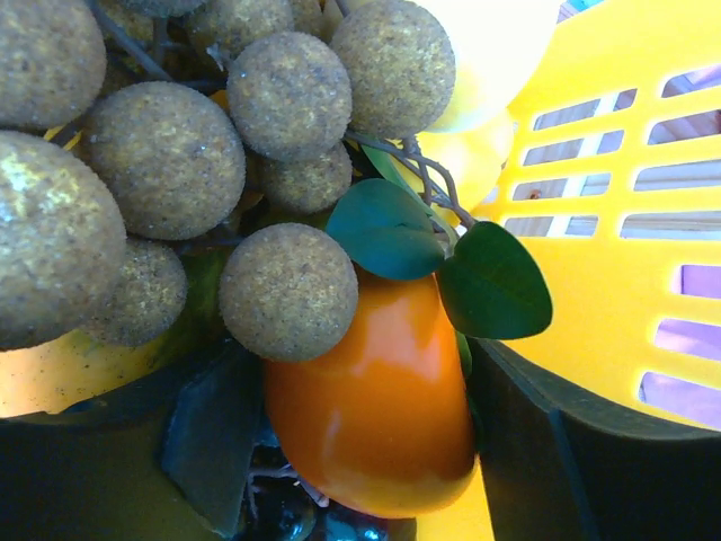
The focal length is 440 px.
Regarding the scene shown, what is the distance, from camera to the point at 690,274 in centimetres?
11.8

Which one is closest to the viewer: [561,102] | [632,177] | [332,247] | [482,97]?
[332,247]

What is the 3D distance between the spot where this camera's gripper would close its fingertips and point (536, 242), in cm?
7.1

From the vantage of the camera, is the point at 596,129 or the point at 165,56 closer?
the point at 165,56

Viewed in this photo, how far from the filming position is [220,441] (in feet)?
0.318

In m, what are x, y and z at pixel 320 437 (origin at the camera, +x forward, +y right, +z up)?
(0.101, -0.011, -0.038)

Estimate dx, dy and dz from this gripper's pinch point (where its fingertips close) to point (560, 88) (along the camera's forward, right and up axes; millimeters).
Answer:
(18, 75, 90)

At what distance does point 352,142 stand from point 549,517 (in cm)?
8.7

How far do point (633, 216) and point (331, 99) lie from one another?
0.111m

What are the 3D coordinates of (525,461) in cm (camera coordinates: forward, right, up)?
(8.4, 3.0, -3.6)

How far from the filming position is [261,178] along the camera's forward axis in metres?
0.093

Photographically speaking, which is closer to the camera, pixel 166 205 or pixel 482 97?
pixel 166 205

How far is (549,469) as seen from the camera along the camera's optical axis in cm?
7.3

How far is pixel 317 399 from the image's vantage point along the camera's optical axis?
10.1 cm

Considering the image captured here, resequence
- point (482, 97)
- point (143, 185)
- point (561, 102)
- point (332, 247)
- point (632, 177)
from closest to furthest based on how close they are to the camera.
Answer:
point (143, 185)
point (332, 247)
point (482, 97)
point (632, 177)
point (561, 102)

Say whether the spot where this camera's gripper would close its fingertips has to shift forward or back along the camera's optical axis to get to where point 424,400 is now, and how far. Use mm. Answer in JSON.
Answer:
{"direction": "back", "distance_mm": 47}

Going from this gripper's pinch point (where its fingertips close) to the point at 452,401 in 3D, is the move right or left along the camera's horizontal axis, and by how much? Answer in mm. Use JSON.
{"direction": "right", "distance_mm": 21}

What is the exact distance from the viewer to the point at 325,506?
0.447 feet

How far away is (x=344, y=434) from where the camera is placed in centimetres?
10.0

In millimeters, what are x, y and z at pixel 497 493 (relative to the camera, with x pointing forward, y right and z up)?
(102, 30, -51)

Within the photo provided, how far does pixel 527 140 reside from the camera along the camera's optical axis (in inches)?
7.00

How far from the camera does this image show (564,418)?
0.234 feet

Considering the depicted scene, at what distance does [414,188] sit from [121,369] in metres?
0.088

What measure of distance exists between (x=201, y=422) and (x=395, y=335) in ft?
0.148

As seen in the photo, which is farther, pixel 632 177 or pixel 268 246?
pixel 632 177

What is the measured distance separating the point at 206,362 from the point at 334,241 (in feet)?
0.135

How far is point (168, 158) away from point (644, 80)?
0.149 meters
